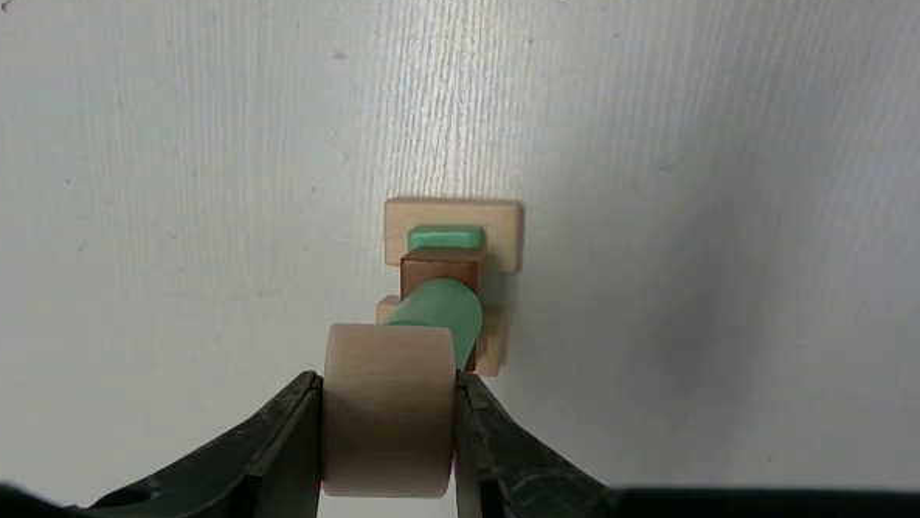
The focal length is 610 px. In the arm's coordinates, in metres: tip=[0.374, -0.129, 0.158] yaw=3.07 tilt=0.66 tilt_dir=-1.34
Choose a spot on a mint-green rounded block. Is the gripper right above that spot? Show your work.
Mint-green rounded block: at (442, 301)
Going straight down, the gripper lands at: (390, 387)
Gap right in the picture ≈ 0.001 m
Gap up in the picture ≈ 0.007 m
Picture right, in the arm's axes = (cos(yaw), sin(yaw)) = (cos(3.07), sin(3.07)) = (-0.997, 0.072)
Picture up, in the arm's axes = (-sin(yaw), cos(yaw)) = (-0.072, -0.997)
Move = gap right × picture right + gap up × picture up = 0.001 × (-0.997, 0.072) + 0.007 × (-0.072, -0.997) = (-0.002, -0.007) m
Goal = tip + move = (0.374, -0.129) + (-0.002, -0.007) = (0.372, -0.136) m
Length of the move = √((-0.002)² + (-0.007)²) = 0.007 m
Lined up (within 0.02 m)? 0.007 < 0.02, so yes
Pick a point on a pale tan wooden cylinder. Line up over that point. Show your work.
Pale tan wooden cylinder: at (387, 430)
Going straight down, the gripper lands at: (390, 387)
Gap right in the picture ≈ 0.004 m
Gap up in the picture ≈ -0.004 m
Picture right, in the arm's axes = (cos(yaw), sin(yaw)) = (cos(3.07), sin(3.07)) = (-0.997, 0.072)
Picture up, in the arm's axes = (-sin(yaw), cos(yaw)) = (-0.072, -0.997)
Move = gap right × picture right + gap up × picture up = 0.004 × (-0.997, 0.072) + (-0.004) × (-0.072, -0.997) = (-0.004, 0.004) m
Goal = tip + move = (0.374, -0.129) + (-0.004, 0.004) = (0.370, -0.125) m
Length of the move = √((-0.004)² + 0.004²) = 0.006 m
Lined up already (within 0.02 m)? 0.006 < 0.02, so yes
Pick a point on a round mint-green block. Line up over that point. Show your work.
Round mint-green block: at (435, 236)
Going straight down, the gripper lands at: (390, 387)
Gap right in the picture ≈ -0.013 m, ignoring height (the point only appears right of the landing spot because of the viewpoint)
Gap up in the picture ≈ 0.021 m
Picture right, in the arm's axes = (cos(yaw), sin(yaw)) = (cos(3.07), sin(3.07)) = (-0.997, 0.072)
Picture up, in the arm's axes = (-sin(yaw), cos(yaw)) = (-0.072, -0.997)
Move = gap right × picture right + gap up × picture up = -0.013 × (-0.997, 0.072) + 0.021 × (-0.072, -0.997) = (0.011, -0.022) m
Goal = tip + move = (0.374, -0.129) + (0.011, -0.022) = (0.385, -0.151) m
Length of the move = √(0.011² + (-0.022)²) = 0.025 m
Lined up already (within 0.02 m)? 0.025 ≥ 0.02, so no
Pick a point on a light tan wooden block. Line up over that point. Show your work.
Light tan wooden block: at (491, 343)
Going straight down, the gripper lands at: (390, 387)
Gap right in the picture ≈ 0.010 m
Gap up in the picture ≈ -0.029 m, ignoring height (the point only appears above the landing spot because of the viewpoint)
Picture right, in the arm's axes = (cos(yaw), sin(yaw)) = (cos(3.07), sin(3.07)) = (-0.997, 0.072)
Picture up, in the arm's axes = (-sin(yaw), cos(yaw)) = (-0.072, -0.997)
Move = gap right × picture right + gap up × picture up = 0.010 × (-0.997, 0.072) + (-0.029) × (-0.072, -0.997) = (-0.008, 0.030) m
Goal = tip + move = (0.374, -0.129) + (-0.008, 0.030) = (0.366, -0.099) m
Length of the move = √((-0.008)² + 0.030²) = 0.031 m
Lined up already (within 0.02 m)? 0.031 ≥ 0.02, so no
